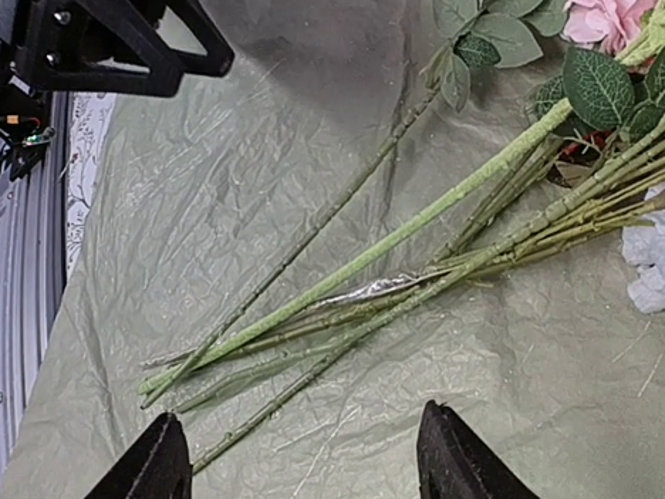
> Seen from my wrist camera, is the sheet at <615, 408> above or below my line, and how far?
Options: down by 57 millimeters | up by 57 millimeters
down by 57 millimeters
> Seen from my wrist camera, is the stem at <556, 117> above or below my line, and how far?
Options: down by 31 millimeters | up by 31 millimeters
up by 31 millimeters
> Which direction and how far sideways to align the fingertips with the sheet at <615, 408>?
Options: left by 126 millimeters | right by 126 millimeters
right by 126 millimeters
> The gripper must shift which way to line up with the stem at <556, 117>, left or right?
Options: left | right
right
> Tell me how much farther the gripper must advance to line up with the sheet at <615, 408>.
Options: 134 millimeters | 70 millimeters | 36 millimeters | 19 millimeters
36 millimeters
